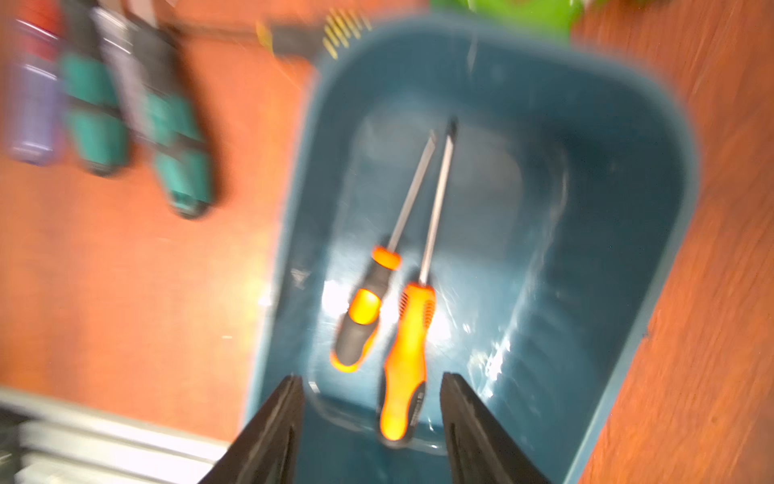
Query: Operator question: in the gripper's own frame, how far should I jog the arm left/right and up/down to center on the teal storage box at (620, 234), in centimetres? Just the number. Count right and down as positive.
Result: (+11.5, -3.2)
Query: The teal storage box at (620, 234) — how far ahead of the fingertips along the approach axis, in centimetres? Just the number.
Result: 5.6
